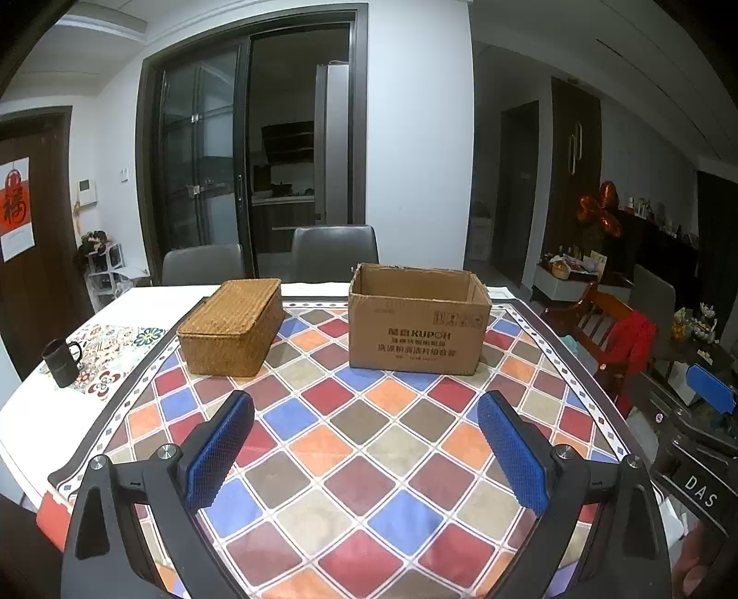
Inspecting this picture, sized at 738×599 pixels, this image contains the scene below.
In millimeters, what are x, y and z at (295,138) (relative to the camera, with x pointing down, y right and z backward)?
(-2241, -896, -3061)

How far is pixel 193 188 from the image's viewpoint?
1.480 meters

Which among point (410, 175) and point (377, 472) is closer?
point (377, 472)

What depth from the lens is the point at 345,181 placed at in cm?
156.9

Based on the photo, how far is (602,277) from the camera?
6.765ft

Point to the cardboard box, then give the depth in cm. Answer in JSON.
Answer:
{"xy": [418, 317], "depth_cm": 44.5}

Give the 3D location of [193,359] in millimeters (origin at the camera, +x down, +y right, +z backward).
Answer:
(86, -325, -461)

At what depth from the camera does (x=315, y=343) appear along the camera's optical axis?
1.928 ft

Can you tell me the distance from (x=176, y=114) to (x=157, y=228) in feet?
2.767

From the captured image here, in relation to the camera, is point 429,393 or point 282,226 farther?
point 282,226

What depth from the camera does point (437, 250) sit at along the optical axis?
1604 millimetres

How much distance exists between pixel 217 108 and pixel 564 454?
2.037 meters

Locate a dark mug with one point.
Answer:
(61, 362)

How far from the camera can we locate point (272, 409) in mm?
417

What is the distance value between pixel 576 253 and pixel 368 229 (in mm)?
2281

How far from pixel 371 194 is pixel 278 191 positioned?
2568mm

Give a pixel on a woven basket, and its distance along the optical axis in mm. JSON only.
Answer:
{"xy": [233, 326], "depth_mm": 464}

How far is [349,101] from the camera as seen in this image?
128.0 cm

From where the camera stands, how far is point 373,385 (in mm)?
475

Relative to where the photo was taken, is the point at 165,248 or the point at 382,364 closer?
the point at 382,364
